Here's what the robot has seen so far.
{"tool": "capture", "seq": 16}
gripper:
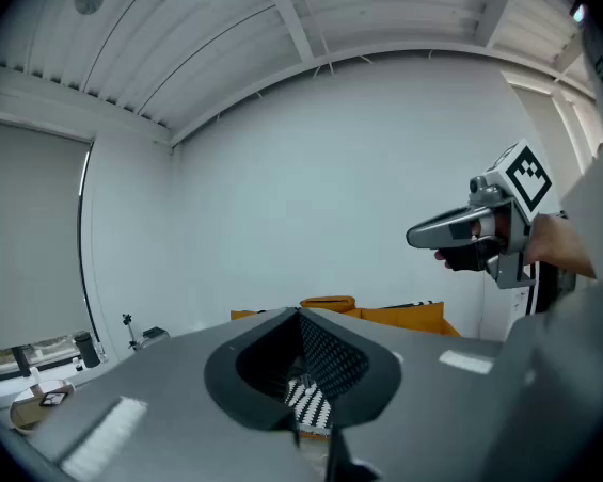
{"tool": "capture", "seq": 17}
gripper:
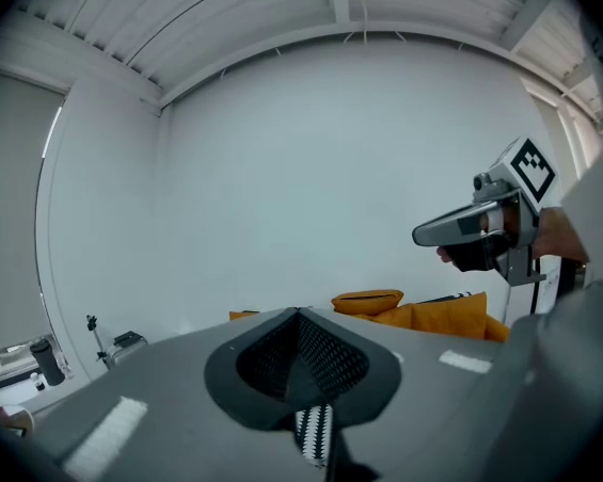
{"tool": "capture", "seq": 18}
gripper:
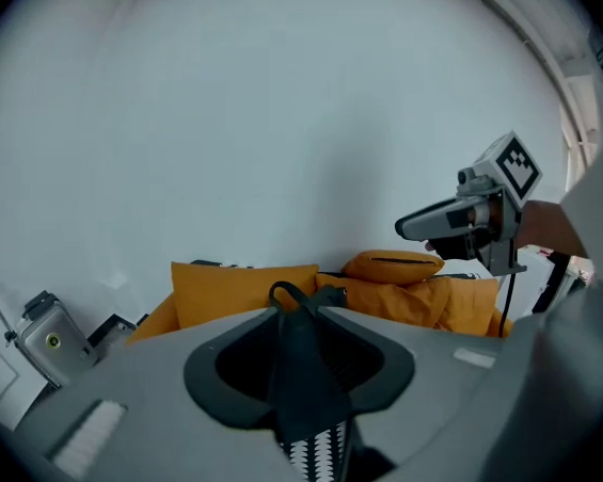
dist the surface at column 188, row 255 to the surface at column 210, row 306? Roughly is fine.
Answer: about 0.3 m
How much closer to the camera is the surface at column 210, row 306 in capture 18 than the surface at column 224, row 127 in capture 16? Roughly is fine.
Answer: 1.0 m
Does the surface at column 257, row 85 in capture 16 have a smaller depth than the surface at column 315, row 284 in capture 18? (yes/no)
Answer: no
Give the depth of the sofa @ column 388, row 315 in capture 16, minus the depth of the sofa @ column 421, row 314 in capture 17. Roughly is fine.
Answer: 0.2 m
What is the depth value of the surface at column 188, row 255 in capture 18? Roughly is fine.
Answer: about 0.7 m
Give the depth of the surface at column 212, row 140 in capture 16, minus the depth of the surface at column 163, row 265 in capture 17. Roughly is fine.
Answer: 0.3 m
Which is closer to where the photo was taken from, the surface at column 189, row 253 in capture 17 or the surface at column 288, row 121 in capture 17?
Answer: the surface at column 288, row 121 in capture 17
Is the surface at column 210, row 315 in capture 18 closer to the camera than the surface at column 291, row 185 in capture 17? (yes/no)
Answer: yes
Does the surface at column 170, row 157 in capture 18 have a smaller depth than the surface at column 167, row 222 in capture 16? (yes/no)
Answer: yes
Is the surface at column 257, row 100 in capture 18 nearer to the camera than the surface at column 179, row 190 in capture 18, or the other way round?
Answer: the surface at column 257, row 100 in capture 18
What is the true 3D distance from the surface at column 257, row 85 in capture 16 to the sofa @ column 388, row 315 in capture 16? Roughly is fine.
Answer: about 2.3 m
